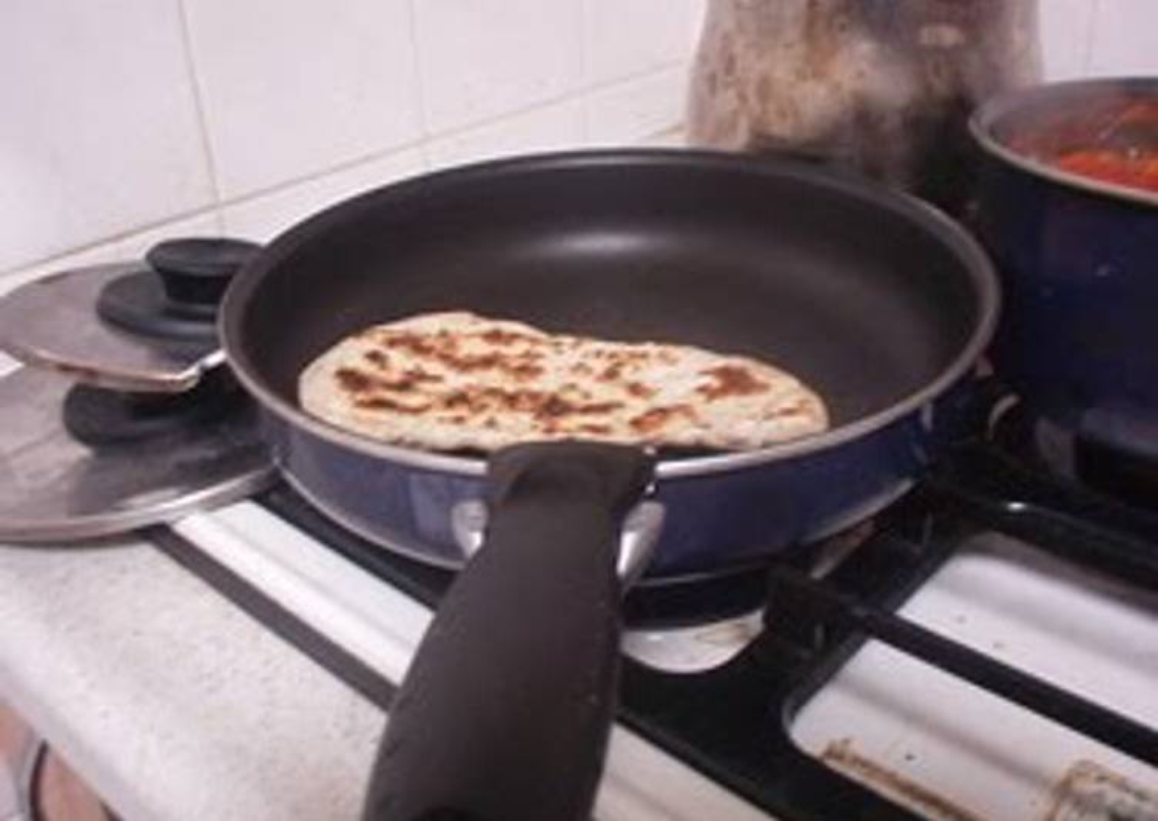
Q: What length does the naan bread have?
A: Approximately 18.3 cm.
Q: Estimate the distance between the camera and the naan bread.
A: Approximately 67.4 cm.
